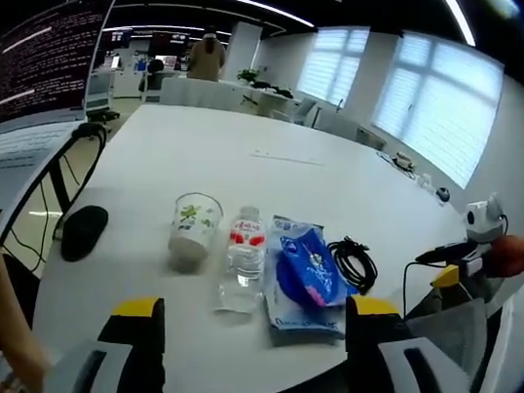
Tapping the white paper cup on its left side as the camera sees it: will that move the white paper cup away from the black mouse? Return JSON.
=> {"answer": "yes"}
To shift a digital zoom from framing the black mouse to framing the white paper cup, which horizontal direction must the view pan in the image, right or left? Return JSON.
=> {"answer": "right"}
